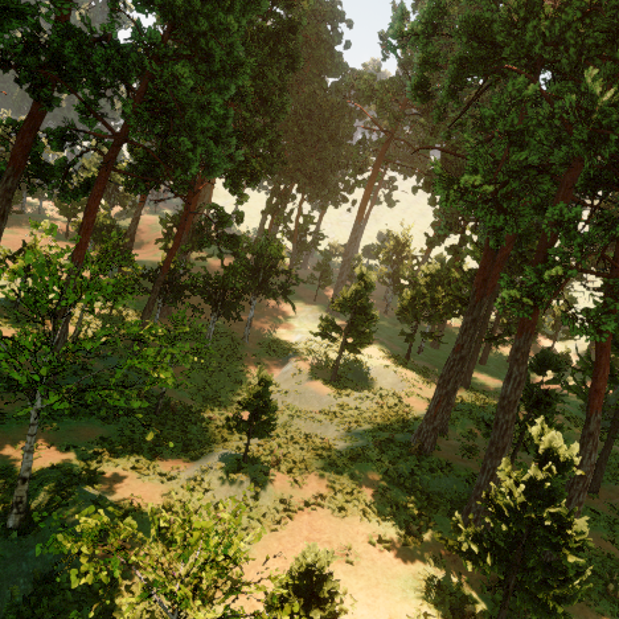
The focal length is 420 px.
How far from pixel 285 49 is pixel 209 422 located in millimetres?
28648

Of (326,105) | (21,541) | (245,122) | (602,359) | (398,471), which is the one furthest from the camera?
(326,105)

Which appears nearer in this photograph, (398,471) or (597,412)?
(597,412)

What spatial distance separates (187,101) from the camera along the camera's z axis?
15886 millimetres

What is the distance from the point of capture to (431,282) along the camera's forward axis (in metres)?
35.6

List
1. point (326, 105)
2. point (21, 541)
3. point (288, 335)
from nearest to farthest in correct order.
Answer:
point (21, 541) < point (288, 335) < point (326, 105)

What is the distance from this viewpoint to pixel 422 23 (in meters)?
15.5

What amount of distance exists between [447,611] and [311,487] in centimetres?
595

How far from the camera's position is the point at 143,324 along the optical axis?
99.4ft

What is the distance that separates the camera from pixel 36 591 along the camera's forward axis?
37.0 feet

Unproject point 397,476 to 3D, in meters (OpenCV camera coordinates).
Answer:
(3.70, 6.83, 18.04)

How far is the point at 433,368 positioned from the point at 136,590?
1230 inches

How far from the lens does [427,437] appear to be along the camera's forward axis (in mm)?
19527

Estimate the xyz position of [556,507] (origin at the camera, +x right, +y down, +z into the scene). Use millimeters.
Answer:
(5917, 4679, 10230)

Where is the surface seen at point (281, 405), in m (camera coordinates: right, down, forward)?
(-1.71, 6.02, 28.05)

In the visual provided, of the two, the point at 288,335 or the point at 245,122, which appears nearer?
the point at 245,122

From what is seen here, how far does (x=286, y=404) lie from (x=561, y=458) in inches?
760

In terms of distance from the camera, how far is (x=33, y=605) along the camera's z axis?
11.1 m

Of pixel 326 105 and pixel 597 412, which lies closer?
pixel 597 412

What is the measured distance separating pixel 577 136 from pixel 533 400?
35.1 ft

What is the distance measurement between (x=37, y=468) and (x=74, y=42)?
15495 mm

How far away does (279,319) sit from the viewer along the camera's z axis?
44.6 meters

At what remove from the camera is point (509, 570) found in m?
10.9
